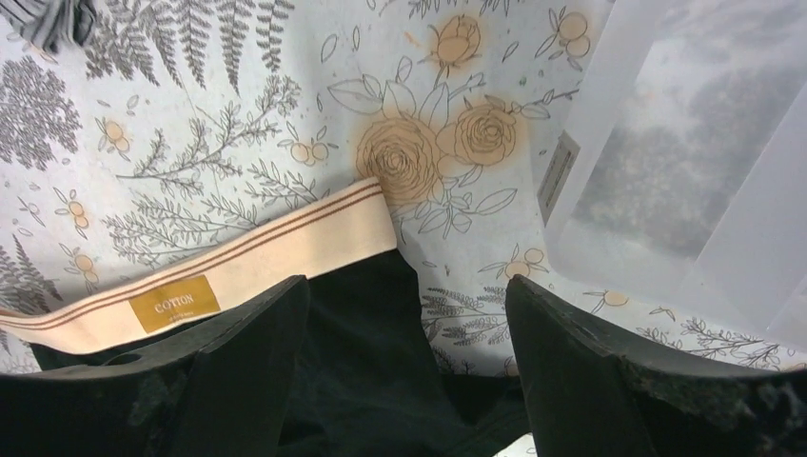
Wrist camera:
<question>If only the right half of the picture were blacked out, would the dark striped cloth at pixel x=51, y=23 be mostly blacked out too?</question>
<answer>no</answer>
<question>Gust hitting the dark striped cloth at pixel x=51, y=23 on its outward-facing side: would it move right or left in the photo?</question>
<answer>right</answer>
